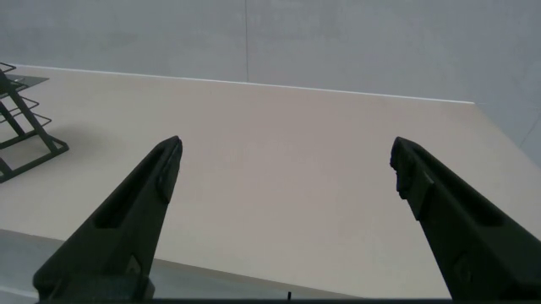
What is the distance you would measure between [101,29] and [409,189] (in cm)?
96.3

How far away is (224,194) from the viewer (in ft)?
1.343

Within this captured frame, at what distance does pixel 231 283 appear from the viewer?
1.075 ft

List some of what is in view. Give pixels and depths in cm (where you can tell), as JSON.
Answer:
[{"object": "rack", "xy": [17, 118]}, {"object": "counter", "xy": [279, 228], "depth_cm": 36.7}]

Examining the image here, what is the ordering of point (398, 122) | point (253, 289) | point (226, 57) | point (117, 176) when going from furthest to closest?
point (226, 57), point (398, 122), point (117, 176), point (253, 289)

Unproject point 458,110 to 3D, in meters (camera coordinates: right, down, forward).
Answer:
(0.450, -0.099, 0.649)

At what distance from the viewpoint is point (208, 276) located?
33.0 centimetres

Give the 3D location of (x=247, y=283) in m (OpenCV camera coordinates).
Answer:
(-0.025, 0.153, 0.322)

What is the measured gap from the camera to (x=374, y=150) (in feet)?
1.642

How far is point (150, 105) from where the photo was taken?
2.025 ft

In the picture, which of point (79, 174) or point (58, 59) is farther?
point (58, 59)

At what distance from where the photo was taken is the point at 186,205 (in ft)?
1.289

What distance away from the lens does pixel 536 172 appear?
0.471m

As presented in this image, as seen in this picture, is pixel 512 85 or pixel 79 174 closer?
pixel 79 174

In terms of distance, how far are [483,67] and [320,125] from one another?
1.557 feet

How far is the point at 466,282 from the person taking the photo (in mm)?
73

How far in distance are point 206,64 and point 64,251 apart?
31.89 inches

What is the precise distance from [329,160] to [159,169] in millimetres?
403
